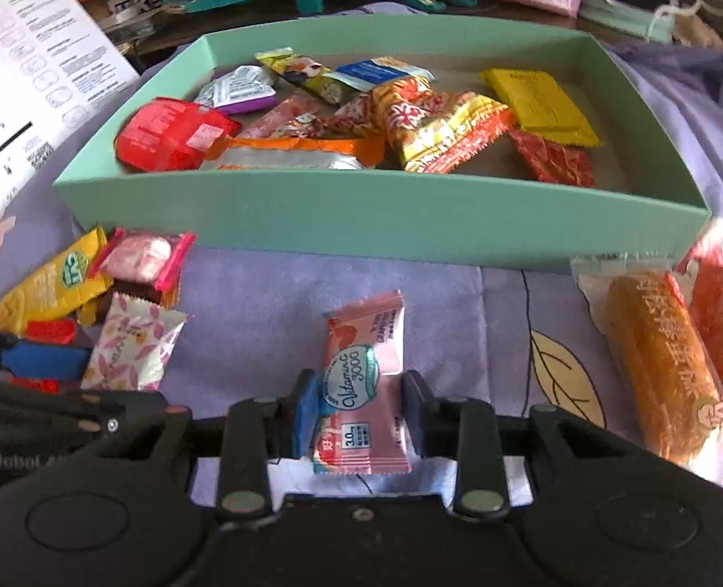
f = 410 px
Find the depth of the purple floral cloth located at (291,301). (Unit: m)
0.202 m
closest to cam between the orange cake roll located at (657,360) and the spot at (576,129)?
the orange cake roll located at (657,360)
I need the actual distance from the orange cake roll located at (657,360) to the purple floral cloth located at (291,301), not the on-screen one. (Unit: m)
0.172 m
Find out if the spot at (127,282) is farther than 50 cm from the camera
no
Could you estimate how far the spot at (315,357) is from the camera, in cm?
18.3 cm
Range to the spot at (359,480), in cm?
13.9 cm
